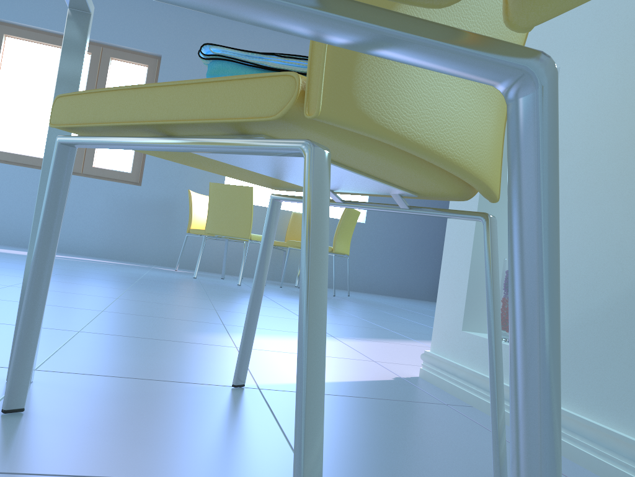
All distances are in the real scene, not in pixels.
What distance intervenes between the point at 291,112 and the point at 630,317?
0.57 metres

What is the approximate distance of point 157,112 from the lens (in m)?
0.52

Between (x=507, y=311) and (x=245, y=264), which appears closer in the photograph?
(x=507, y=311)

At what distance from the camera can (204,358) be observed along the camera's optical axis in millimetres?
1131

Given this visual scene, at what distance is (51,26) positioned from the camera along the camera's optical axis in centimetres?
498

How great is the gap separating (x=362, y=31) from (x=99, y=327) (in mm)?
1277

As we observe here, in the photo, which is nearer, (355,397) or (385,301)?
(355,397)

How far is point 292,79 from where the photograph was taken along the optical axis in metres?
0.43

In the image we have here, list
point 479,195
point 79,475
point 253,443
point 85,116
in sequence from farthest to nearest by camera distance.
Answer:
point 479,195, point 253,443, point 85,116, point 79,475

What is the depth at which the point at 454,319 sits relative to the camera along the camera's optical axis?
1178 mm

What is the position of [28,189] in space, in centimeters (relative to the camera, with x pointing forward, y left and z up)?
(492, 258, 44)

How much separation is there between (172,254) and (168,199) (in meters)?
0.52

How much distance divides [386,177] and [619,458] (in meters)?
0.47

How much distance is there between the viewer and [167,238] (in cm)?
521

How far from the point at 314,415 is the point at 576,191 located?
67 centimetres

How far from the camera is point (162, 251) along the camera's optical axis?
204 inches

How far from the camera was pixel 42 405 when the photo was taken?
0.69 m

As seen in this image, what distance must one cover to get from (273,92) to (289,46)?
5395mm

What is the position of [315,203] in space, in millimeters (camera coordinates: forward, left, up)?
(399, 1, 25)

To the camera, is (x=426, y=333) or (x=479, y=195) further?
(x=426, y=333)

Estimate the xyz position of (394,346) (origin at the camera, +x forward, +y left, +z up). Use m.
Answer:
(1.75, -0.25, -0.34)

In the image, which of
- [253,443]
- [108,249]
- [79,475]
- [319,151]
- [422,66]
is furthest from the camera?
[108,249]

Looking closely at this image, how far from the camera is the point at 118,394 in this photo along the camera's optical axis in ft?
2.58
